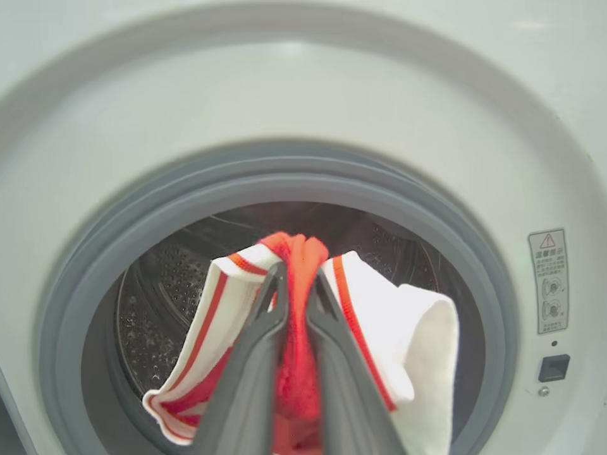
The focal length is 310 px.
<question>How far is pixel (539, 350) away from pixel (23, 192) (mm)? Digits only.</question>
<answer>323</answer>
<question>Range to pixel (539, 350) (mm)? Digits only.</question>
<answer>200</answer>
<question>Looking at this photo, is pixel (153, 51) or pixel (576, 397) farther from where the picture was taken?</question>
<answer>pixel (576, 397)</answer>
<question>How far is pixel (107, 69) from me, looking through this camera (mm)? Digits only.</question>
<answer>143</answer>
<question>If I'm looking through this camera, how far away is pixel (23, 192) (mm)? Digits only.</question>
<answer>154</answer>
<question>what is distance of pixel (24, 238) to the camera
In mm, please. Digits only.</question>
<answer>161</answer>
<question>Compute the depth of pixel (31, 167) in camera coordinates. In mm, please. Digits only.</question>
<answer>152</answer>
